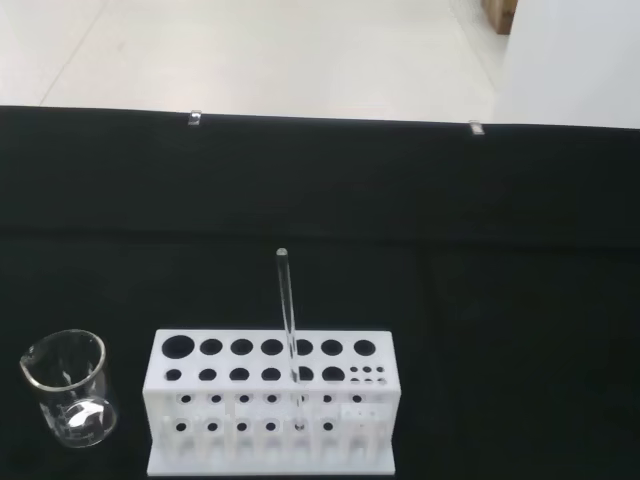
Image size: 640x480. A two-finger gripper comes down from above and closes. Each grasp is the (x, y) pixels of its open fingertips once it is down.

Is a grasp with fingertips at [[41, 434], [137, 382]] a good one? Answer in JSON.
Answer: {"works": false, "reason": "slips"}

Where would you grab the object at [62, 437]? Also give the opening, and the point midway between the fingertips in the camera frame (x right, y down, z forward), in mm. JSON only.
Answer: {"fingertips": [[17, 397], [120, 360]], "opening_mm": 90, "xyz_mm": [-230, 126, 561]}

